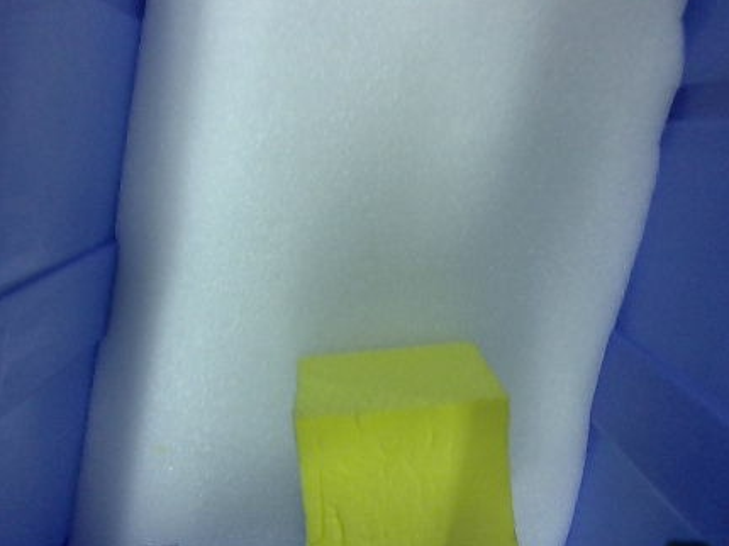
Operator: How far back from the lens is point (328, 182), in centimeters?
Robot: 24.2
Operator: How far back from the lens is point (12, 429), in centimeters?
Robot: 19.6
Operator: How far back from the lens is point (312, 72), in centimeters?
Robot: 23.6
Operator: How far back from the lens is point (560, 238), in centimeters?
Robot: 24.6
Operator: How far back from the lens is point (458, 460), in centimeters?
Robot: 20.1
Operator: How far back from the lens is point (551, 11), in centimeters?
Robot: 23.4
